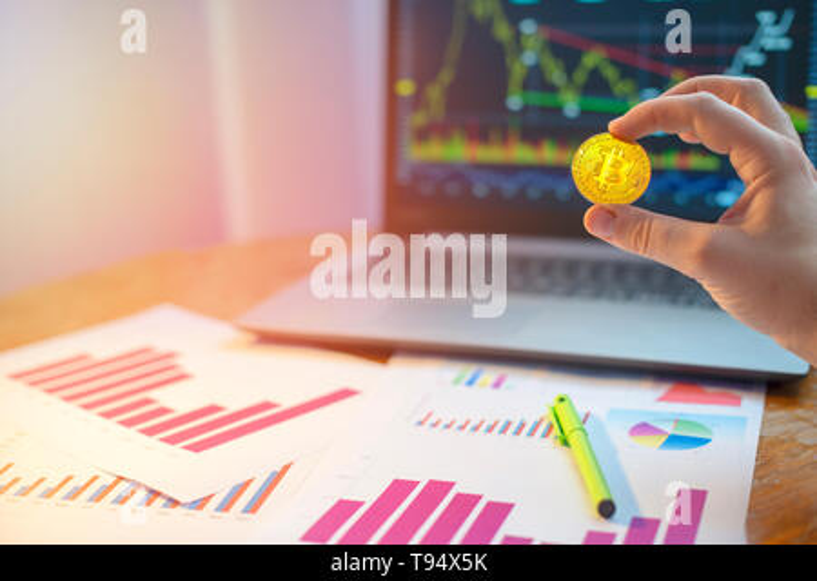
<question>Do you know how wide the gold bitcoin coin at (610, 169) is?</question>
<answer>around 4.1 cm</answer>
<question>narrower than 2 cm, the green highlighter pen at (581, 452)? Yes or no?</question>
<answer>yes</answer>
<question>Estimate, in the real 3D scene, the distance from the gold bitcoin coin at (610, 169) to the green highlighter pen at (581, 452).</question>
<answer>around 14.8 cm</answer>
